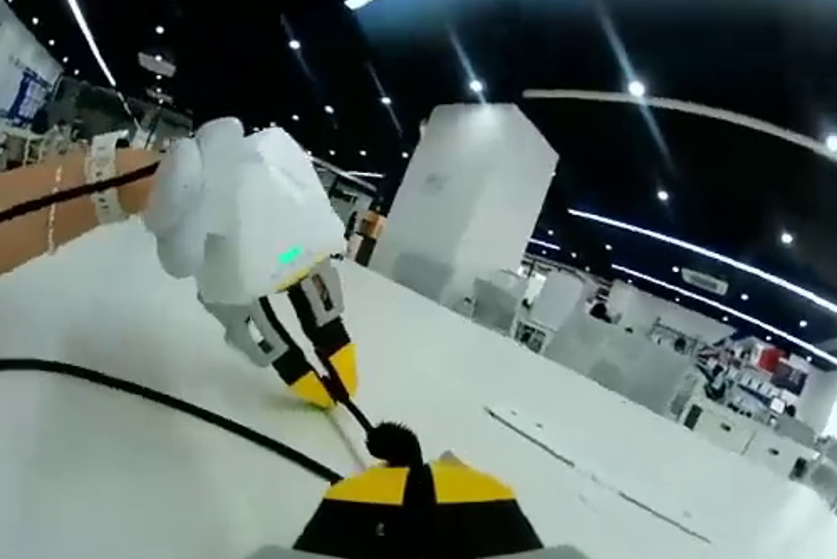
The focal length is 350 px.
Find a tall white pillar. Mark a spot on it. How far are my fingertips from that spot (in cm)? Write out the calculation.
Where the fingertips would meet: pixel (444, 436), depth ~ 12.8 cm
Tall white pillar: pixel (468, 200), depth ~ 295.4 cm
Ahead = object depth - fingertip depth = 295.4 - 12.8 = 282.6 cm
Right of the fingertips ~ 44.7 cm
Down from the fingertips ~ -84.4 cm
Straight-line distance = sqrt(ahead**2 + right**2 + down**2) = sqrt(282.6**2 + 44.7**2 + (-84.4)**2) = 298.3 cm
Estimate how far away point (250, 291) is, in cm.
13.0
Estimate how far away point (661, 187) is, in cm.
338.7
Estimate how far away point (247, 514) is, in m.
0.12
